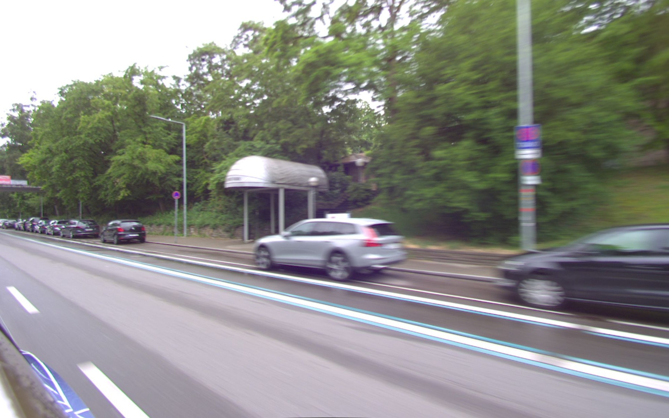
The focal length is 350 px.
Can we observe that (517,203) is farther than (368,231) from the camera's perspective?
Yes

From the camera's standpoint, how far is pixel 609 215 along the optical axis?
38.6 feet

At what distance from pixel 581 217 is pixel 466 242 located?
162 inches

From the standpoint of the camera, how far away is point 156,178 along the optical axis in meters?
29.8

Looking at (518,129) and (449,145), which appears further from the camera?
(449,145)

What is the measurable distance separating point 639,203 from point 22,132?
6572 centimetres

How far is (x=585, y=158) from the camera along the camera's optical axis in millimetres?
11796

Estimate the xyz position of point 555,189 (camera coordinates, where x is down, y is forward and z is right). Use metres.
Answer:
(-0.55, 10.82, 7.05)

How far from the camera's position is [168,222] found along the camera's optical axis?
28116 millimetres

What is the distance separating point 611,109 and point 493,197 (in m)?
4.84

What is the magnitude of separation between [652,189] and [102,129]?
1513 inches

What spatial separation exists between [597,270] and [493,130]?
18.2 feet

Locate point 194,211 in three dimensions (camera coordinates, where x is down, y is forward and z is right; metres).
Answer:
(0.27, 28.92, -11.24)

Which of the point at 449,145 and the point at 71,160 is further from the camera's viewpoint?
the point at 71,160

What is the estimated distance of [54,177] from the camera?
3162cm

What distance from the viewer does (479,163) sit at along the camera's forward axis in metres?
10.4

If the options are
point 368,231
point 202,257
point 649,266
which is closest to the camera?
point 649,266

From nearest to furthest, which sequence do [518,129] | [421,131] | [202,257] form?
[518,129]
[421,131]
[202,257]

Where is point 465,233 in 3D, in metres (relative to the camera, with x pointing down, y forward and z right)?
(0.87, 12.17, 4.77)

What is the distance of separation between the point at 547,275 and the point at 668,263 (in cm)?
149

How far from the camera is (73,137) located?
30.9m

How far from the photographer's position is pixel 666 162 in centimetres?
1528

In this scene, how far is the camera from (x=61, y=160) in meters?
29.7
